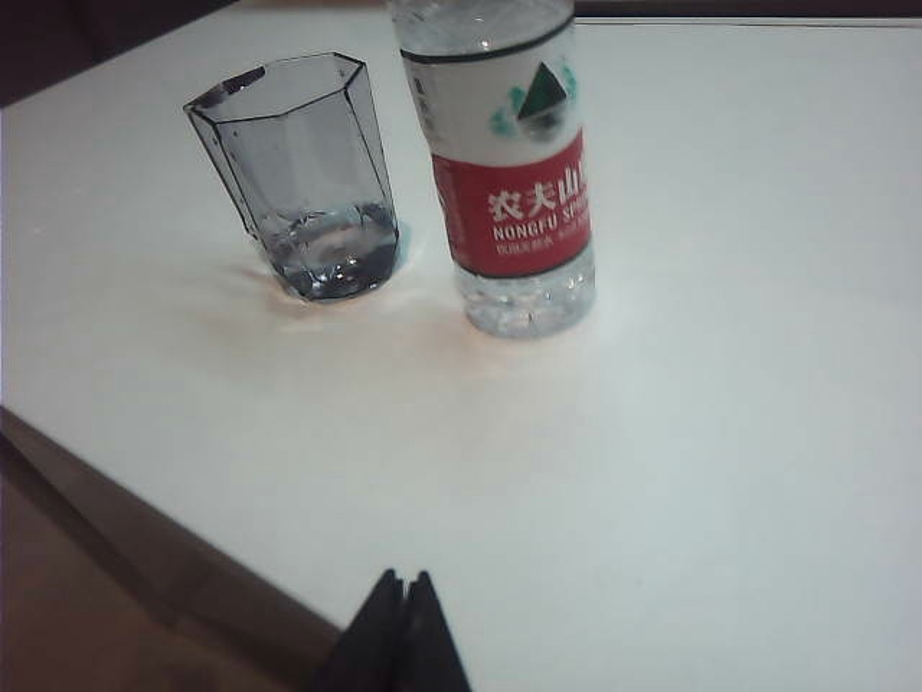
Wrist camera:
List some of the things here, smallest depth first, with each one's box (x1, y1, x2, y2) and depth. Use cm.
1. clear plastic water bottle: [389, 0, 595, 337], 21.7 cm
2. gray glass cup: [184, 53, 399, 300], 28.2 cm

